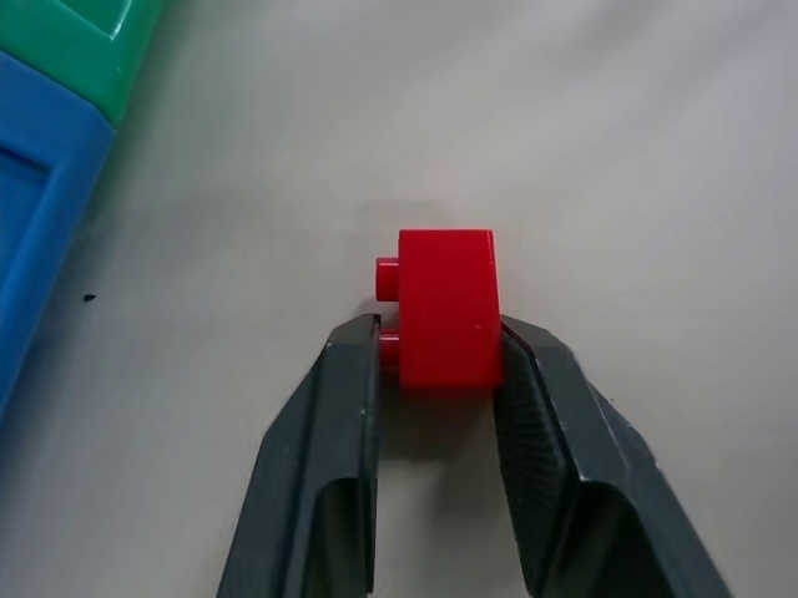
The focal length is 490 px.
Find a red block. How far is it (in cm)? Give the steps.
Position in the image: (447, 310)
Edges: (438, 229), (438, 396)
Apparent size = 396 - 229 = 167 px
True size: about 3.1 cm
Depth = focal length * true size / apparent size = 490 * 3.1 / 167 = 9.1 cm
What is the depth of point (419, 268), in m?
0.090
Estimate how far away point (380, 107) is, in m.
0.134
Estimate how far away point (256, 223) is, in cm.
12.1
